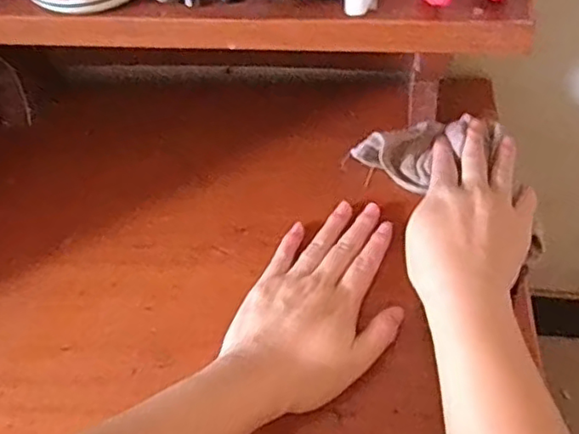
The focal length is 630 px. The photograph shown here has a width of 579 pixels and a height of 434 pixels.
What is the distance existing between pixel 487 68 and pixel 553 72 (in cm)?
6.0

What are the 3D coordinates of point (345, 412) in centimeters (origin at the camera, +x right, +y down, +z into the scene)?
(3.8, 12.8, 41.9)

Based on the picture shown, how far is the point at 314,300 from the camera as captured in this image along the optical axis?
43.4 centimetres

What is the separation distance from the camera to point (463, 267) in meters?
0.402

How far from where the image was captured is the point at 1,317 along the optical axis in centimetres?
48.0

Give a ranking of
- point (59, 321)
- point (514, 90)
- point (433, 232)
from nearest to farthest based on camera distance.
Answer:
point (433, 232) → point (59, 321) → point (514, 90)

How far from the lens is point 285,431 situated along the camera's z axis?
0.416 metres

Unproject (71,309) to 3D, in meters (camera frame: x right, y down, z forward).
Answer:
(-0.158, 0.067, 0.478)

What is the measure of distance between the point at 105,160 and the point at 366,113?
0.259 metres

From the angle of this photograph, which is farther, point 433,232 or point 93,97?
point 93,97

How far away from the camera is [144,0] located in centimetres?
39.6

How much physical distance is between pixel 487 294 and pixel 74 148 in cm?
41.6

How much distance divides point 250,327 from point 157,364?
7.6 centimetres

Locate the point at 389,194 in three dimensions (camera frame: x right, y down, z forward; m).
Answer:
(0.082, -0.018, 0.506)

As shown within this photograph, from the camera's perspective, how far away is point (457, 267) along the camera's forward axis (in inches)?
15.87

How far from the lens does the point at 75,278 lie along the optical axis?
492mm

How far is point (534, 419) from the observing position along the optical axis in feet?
1.069

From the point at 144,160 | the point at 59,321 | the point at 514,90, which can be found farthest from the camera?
the point at 144,160

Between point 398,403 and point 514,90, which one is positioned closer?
point 398,403

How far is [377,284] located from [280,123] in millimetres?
231

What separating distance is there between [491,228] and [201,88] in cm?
33.2

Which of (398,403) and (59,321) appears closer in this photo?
(398,403)

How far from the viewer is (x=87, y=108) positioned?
24.37 inches
